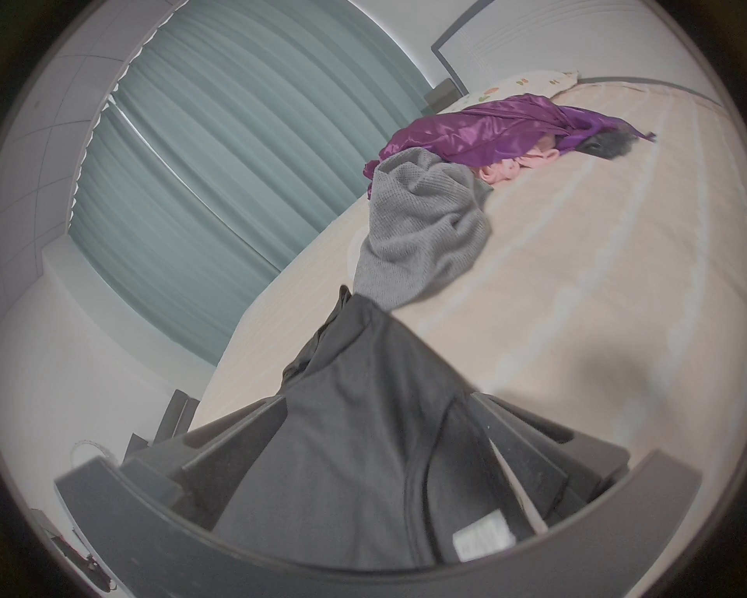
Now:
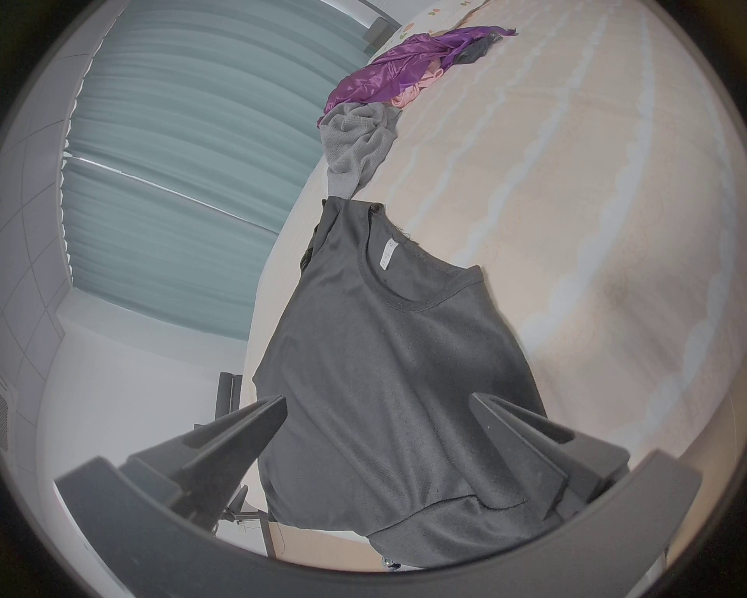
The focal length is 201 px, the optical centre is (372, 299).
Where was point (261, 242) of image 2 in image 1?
[258, 272]
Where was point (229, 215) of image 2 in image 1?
[235, 234]
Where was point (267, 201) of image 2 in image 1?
[277, 234]
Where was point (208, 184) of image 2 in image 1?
[224, 194]
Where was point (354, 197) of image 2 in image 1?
[400, 317]
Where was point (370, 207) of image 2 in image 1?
[452, 389]
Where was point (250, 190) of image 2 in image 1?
[264, 216]
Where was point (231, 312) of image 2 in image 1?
[206, 331]
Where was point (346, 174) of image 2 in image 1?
[396, 267]
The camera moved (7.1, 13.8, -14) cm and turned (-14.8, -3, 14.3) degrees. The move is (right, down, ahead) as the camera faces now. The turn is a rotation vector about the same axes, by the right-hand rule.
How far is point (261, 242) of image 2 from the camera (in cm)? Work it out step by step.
Match in image 1: (258, 272)
Lens distortion: too large to triangulate
Depth ≈ 165.0 cm
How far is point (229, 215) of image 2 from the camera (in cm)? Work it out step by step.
Match in image 1: (235, 234)
Lens distortion: too large to triangulate
Depth ≈ 137.4 cm
